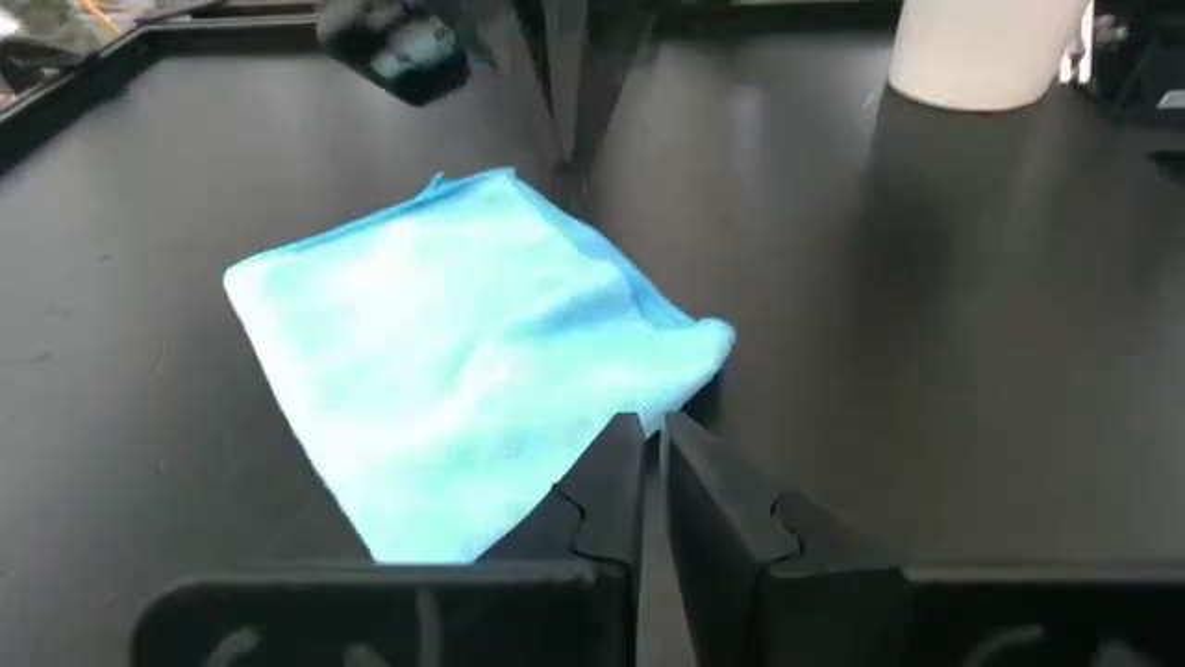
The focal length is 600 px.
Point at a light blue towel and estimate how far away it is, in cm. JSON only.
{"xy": [458, 325], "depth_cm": 25.9}
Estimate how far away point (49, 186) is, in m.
0.38
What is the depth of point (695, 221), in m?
0.31
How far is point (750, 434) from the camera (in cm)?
21.9
